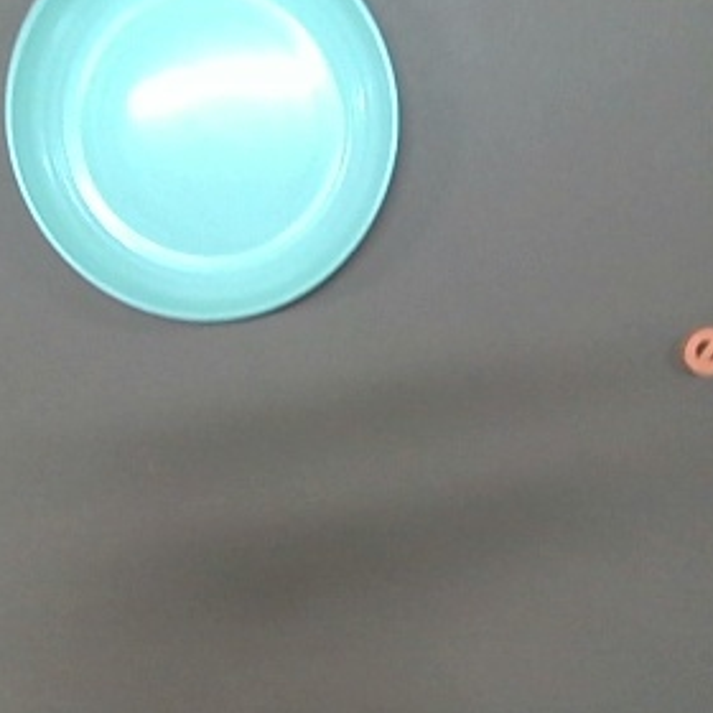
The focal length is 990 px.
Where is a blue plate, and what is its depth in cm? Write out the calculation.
Position in the image: (199, 87)
Endpoints: (6, 115), (395, 115)
Size in the image = 395 − 6 = 389 px
Physical size ≈ 19.6 cm
Distance from the camera = focal length × physical size ÷ size in the image = 990 × 19.6 ÷ 389 = 49.9 cm
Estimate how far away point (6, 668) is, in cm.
58.1
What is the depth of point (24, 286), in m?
0.533
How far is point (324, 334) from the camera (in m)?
0.538
